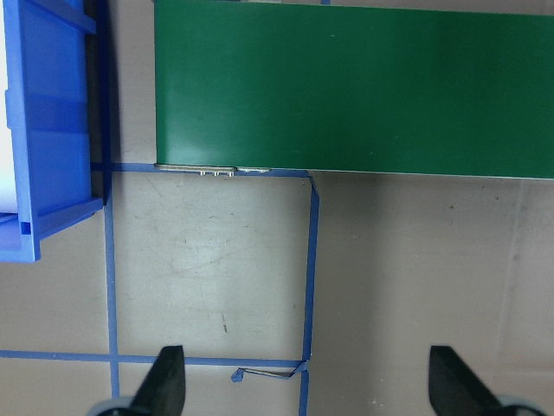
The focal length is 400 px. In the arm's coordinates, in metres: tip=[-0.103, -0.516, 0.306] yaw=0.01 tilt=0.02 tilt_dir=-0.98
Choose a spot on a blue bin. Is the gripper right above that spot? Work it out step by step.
Blue bin: at (47, 30)
Spot straight below the gripper: (288, 224)
Gap right in the image ≈ -0.213 m
Gap up in the image ≈ 0.194 m
Image right, in the arm's axes = (cos(yaw), sin(yaw)) = (cos(0.01), sin(0.01)) = (1.000, 0.010)
Image up, in the arm's axes = (-sin(yaw), cos(yaw)) = (-0.010, 1.000)
Move = gap right × image right + gap up × image up = -0.213 × (1.000, 0.010) + 0.194 × (-0.010, 1.000) = (-0.215, 0.192) m
New position = tip + move = (-0.103, -0.516) + (-0.215, 0.192) = (-0.318, -0.324) m
Length of the move = √((-0.215)² + 0.192²) = 0.288 m
Lined up (within 0.02 m)? 0.288 ≥ 0.02, so no
